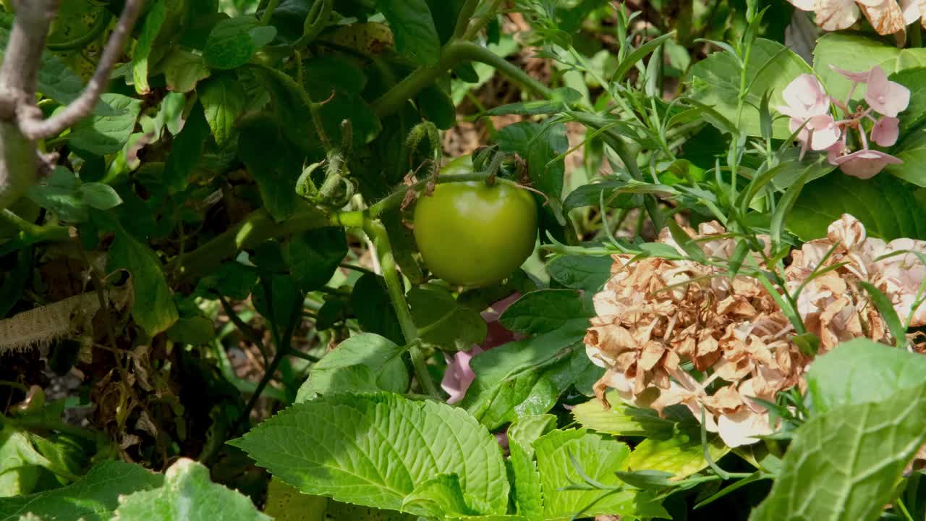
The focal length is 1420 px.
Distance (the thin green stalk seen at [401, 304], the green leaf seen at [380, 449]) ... 3.6 inches
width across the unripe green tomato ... 2.3 inches
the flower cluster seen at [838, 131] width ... 2.1 inches
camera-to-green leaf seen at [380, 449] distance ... 24.4 inches
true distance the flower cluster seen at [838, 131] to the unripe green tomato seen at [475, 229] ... 6.9 inches
